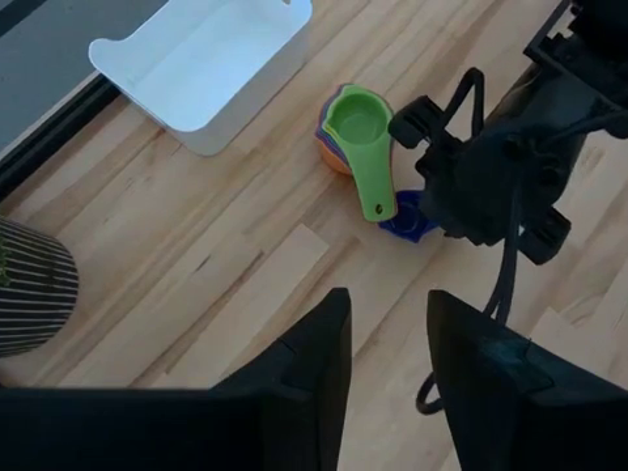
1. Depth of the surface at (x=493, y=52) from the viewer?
Approx. 0.518 meters.
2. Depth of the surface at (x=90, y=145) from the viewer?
Approx. 0.489 meters.
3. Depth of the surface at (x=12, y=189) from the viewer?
Approx. 0.474 meters.
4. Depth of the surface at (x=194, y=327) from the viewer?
Approx. 0.446 meters.
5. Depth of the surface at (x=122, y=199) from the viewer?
Approx. 0.475 meters.
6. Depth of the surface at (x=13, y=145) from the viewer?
Approx. 0.475 meters.
